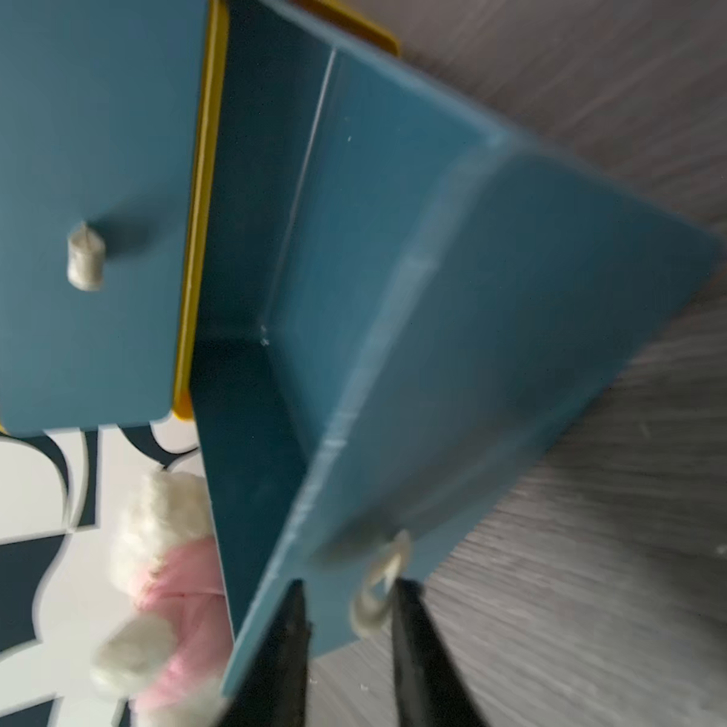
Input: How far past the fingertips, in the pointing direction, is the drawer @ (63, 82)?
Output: Looks like 0.082 m.
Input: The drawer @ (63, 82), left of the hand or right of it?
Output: left
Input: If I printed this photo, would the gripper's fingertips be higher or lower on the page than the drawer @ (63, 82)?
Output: In the photo, the gripper's fingertips appear lower than the drawer @ (63, 82).
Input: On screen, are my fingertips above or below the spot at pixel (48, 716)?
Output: In the shot, the fingertips are above the spot at pixel (48, 716).
